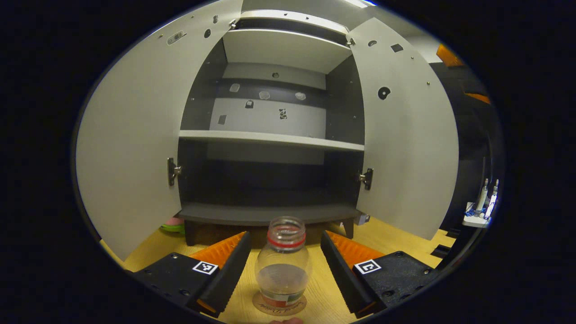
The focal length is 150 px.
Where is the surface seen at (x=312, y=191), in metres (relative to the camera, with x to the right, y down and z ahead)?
(0.097, 0.115, 0.521)

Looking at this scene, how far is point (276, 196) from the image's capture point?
1.463 feet

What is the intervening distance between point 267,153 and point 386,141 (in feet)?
1.323

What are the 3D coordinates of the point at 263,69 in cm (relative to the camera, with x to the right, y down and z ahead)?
(-10.3, -48.8, 51.4)

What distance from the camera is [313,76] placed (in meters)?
0.569

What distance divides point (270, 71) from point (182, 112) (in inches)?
18.54

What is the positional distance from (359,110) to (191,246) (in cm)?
66.6

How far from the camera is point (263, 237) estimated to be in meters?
0.376

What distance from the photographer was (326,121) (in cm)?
59.1

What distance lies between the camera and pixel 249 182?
54.6 cm

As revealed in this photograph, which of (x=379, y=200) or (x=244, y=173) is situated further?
(x=244, y=173)

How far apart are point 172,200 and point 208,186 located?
242 mm

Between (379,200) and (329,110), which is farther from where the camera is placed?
(329,110)

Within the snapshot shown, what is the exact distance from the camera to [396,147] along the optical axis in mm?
248

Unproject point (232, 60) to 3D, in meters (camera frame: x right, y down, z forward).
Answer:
(-0.242, -0.531, 0.450)

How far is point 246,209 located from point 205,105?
0.407 meters

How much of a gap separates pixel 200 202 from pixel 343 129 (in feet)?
1.701

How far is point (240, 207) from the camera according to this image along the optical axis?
1.103 ft

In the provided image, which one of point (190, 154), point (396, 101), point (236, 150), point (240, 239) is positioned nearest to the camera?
point (240, 239)

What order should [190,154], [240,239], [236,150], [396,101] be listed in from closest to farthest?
[240,239], [396,101], [190,154], [236,150]

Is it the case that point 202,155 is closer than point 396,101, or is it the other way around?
point 396,101

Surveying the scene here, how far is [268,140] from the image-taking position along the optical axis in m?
0.288

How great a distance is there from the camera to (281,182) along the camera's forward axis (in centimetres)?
57.4
